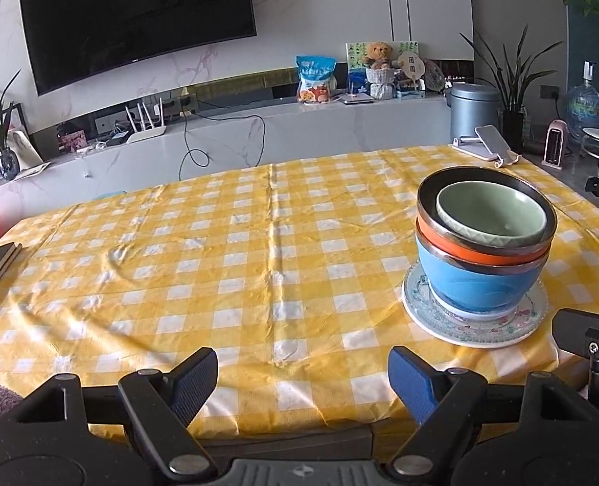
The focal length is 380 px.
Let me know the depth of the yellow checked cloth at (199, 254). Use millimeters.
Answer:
493 mm
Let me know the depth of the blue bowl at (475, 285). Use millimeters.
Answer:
275 mm
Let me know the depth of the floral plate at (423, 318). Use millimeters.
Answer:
322 mm
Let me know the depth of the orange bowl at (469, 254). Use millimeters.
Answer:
265 mm
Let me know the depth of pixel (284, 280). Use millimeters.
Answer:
422 mm
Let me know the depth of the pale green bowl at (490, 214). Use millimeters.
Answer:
318 mm
